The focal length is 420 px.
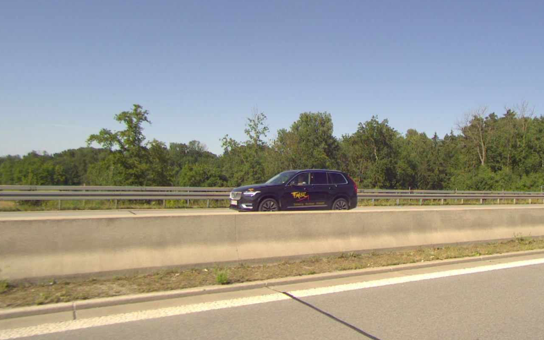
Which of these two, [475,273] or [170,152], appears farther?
[170,152]

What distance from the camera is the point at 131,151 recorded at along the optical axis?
64.9 meters

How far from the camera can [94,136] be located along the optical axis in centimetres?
6280

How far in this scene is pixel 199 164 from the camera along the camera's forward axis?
7848cm

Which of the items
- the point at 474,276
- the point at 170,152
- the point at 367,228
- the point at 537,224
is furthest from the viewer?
the point at 170,152

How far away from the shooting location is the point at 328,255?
25.3 ft

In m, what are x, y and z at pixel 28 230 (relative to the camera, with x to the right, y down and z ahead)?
(-3.25, 0.78, 5.77)

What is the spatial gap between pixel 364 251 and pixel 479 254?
2.55 meters

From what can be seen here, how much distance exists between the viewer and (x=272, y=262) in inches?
279

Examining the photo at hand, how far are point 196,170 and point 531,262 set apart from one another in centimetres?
7242

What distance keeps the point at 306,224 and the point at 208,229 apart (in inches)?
74.8

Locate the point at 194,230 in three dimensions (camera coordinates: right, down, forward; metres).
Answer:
(-1.24, 0.93, 6.77)

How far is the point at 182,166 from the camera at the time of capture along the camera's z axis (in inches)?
3140

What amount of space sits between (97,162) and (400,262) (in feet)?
213

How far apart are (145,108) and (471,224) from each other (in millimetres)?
64381

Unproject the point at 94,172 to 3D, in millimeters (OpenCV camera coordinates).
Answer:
(-23576, 410, 57152)

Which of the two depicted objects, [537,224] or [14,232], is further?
[537,224]

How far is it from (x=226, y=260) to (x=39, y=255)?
264 cm

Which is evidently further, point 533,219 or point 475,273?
point 533,219

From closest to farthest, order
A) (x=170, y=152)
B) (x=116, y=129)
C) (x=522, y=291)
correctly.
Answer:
(x=522, y=291) < (x=116, y=129) < (x=170, y=152)

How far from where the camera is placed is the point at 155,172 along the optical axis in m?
68.8

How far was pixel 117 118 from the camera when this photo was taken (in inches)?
2554

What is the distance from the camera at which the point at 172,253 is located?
6.49 metres
